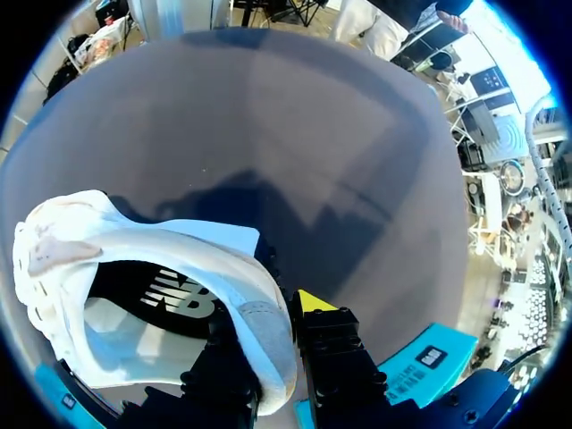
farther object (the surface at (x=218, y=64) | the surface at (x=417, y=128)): The surface at (x=417, y=128).
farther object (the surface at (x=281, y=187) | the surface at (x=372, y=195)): The surface at (x=372, y=195).
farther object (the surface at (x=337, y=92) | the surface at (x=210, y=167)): The surface at (x=337, y=92).
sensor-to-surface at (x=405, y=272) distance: 257 millimetres.
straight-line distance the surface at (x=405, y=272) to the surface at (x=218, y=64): 424 millimetres.
